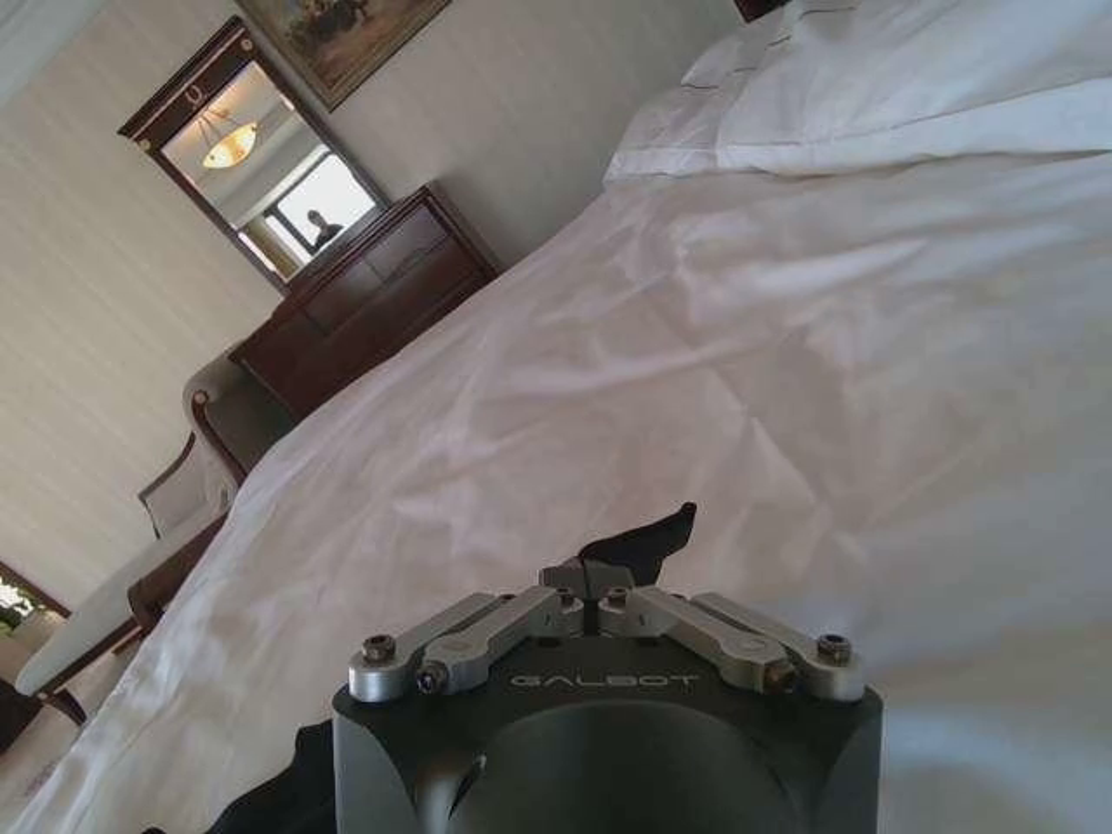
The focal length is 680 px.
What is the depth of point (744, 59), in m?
1.144
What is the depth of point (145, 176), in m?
3.160
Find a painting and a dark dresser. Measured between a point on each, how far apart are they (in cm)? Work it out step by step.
Painting: at (337, 42), depth: about 299.1 cm
Dark dresser: at (407, 268), depth: about 293.5 cm
Difference across the image: about 107.1 cm
Depth difference = 299.1 - 293.5 = 5.6 cm
Total distance = sqrt(difference across the image^2 + depth difference^2) = sqrt(107.1^2 + 5.6^2) = 107.2 cm
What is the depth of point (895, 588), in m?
0.251
